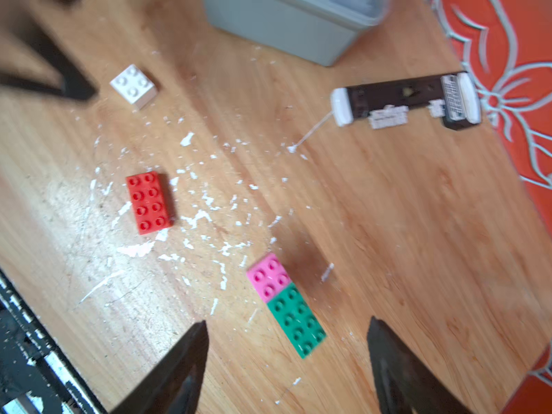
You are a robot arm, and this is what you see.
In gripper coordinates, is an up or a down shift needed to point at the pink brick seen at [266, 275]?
down
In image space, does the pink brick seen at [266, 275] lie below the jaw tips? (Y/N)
N
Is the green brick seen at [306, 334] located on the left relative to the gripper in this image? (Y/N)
N
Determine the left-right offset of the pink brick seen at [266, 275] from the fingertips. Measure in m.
0.022 m left
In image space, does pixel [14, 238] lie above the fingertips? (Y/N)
Y
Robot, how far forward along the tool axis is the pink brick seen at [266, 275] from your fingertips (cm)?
10.2 cm
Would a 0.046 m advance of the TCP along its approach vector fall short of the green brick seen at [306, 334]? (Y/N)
Y
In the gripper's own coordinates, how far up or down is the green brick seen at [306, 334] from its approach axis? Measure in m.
0.117 m down
